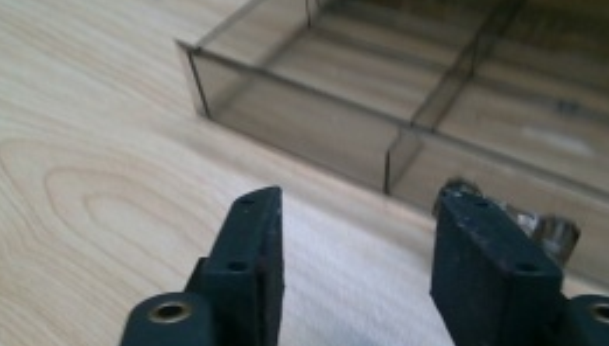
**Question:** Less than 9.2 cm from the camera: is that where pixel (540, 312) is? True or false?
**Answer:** True.

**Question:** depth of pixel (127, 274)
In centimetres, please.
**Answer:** Roughly 14.1 cm.

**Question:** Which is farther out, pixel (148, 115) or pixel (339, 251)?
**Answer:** Pixel (148, 115).

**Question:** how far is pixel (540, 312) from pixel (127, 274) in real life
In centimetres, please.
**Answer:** Roughly 10.9 cm.

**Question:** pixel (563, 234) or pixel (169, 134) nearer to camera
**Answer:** Pixel (563, 234).

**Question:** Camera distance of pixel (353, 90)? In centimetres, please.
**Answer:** Roughly 19.2 cm.

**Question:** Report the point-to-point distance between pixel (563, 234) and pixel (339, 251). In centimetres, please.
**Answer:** Roughly 5.7 cm.

